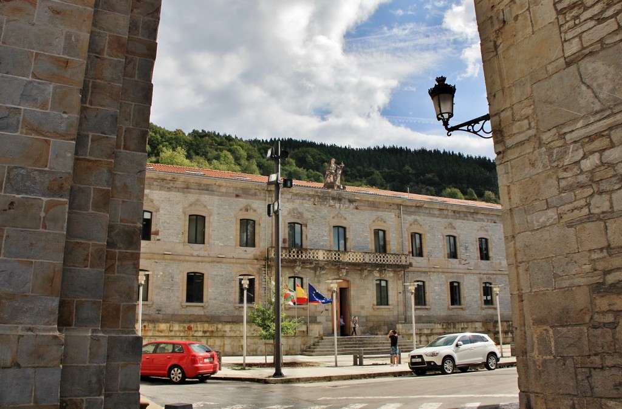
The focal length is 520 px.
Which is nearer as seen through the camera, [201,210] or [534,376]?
[534,376]

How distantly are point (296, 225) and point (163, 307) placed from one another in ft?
29.4

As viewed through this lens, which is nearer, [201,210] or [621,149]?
[621,149]

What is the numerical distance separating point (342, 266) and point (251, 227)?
575cm

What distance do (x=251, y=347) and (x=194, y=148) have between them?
146 feet

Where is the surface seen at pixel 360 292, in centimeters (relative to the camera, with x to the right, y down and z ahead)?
(298, 528, 3130)

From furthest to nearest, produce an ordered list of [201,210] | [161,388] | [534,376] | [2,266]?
1. [201,210]
2. [161,388]
3. [534,376]
4. [2,266]

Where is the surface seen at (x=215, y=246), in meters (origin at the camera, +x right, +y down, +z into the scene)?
(-5.20, 2.31, 28.47)

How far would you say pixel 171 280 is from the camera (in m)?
27.0

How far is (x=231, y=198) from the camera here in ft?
96.1

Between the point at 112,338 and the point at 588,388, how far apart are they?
5201mm

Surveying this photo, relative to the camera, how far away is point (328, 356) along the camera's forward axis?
2491 cm

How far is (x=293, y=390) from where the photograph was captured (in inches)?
518

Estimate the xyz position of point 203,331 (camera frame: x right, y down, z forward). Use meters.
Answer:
(-5.10, 6.03, 24.77)

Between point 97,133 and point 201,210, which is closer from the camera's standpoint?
point 97,133

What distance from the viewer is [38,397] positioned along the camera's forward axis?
4418 millimetres

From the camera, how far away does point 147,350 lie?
53.7ft

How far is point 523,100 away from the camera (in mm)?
7078

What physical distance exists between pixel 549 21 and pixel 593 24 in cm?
64

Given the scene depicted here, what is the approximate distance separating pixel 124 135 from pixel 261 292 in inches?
948

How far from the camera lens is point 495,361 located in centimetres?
1922

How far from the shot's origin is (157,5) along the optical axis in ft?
20.8

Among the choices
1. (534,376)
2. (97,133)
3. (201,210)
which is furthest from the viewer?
(201,210)
